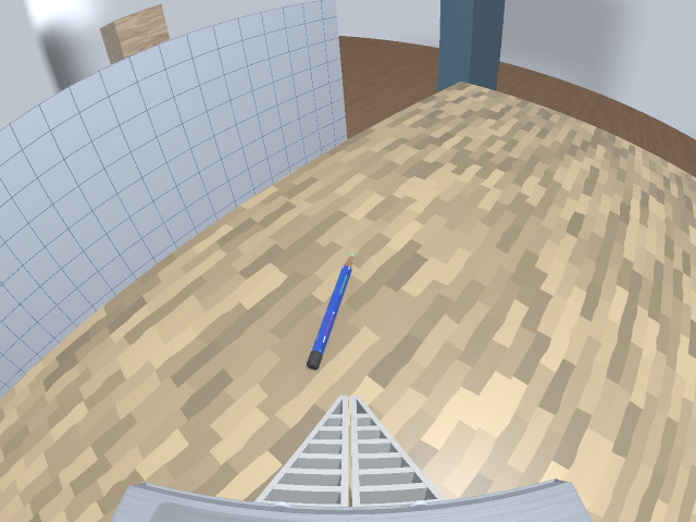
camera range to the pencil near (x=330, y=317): 25 centimetres
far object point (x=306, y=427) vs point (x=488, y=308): point (x=488, y=308)
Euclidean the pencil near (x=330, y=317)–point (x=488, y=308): 12 centimetres
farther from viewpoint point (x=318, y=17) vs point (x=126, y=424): point (x=318, y=17)
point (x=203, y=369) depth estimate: 23 centimetres
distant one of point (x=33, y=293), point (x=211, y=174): point (x=211, y=174)
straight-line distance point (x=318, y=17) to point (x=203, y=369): 78 centimetres
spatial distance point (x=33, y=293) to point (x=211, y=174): 44 centimetres
